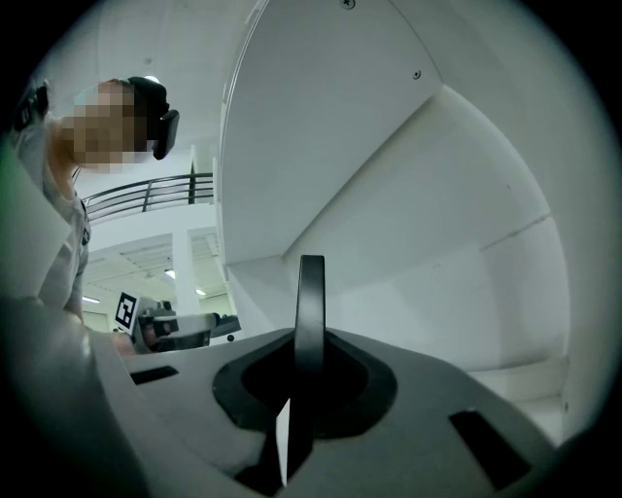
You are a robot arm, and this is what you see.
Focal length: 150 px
Input: Depth estimate for the surface at (391, 148), please. A rough figure will do.
Output: 207 millimeters
Input: What's the 3D distance the surface at (391, 148) to the back wall at (409, 243)? A rough figure will do.
Output: 170 millimeters
Input: Is the back wall at (409, 243) nearer the camera than the surface at (284, 290) is? True or false?
Output: True
Input: Report the point-to-point distance between the surface at (397, 212) and the surface at (320, 337). A rough figure will do.
Output: 241 millimeters
Input: The surface at (415, 262) closer than 100 millimeters to the lens? True or false?
Output: False
Input: How far away does the surface at (434, 229) sit from the point where this was shot? A rough figure will do.
Output: 188 millimeters
Input: In terms of distance from the camera, by what margin does the surface at (397, 212) exceed the surface at (248, 142)? A rough figure will do.
Output: 92 millimeters
Input: Checking: how far is the surface at (320, 337) from my camera right now? A rough figure will do.
Output: 91 millimeters
